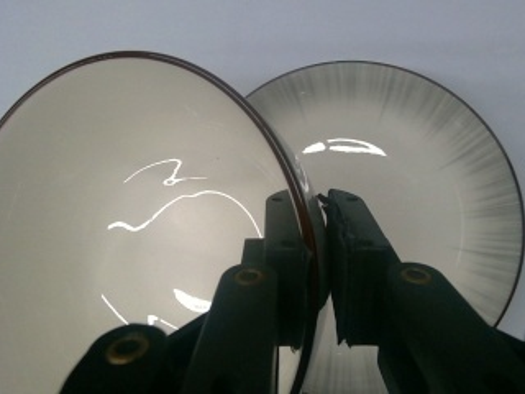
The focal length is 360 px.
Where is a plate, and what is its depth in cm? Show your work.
Location: (389, 142)
Opposite edges: (298, 69), (522, 254)
Size in pixels = sqrt((522 - 298)**2 + (254 - 69)**2) = 291 px
True size ~ 15.8 cm
Distance = focal length * true size / size in pixels = 360 * 15.8 / 291 = 19.5 cm
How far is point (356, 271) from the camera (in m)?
0.07
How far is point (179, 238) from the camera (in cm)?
15.9
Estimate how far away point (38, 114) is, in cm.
12.5
